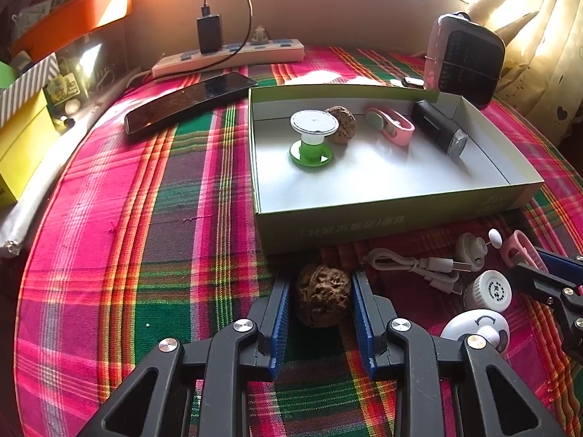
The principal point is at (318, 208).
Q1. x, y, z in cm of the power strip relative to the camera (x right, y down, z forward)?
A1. (-6.7, -25.5, 33.8)

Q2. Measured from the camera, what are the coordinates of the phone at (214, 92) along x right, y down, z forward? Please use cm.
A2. (-12.0, -13.7, 24.6)

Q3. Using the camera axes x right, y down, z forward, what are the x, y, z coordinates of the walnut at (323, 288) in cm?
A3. (0.1, 3.2, 10.4)

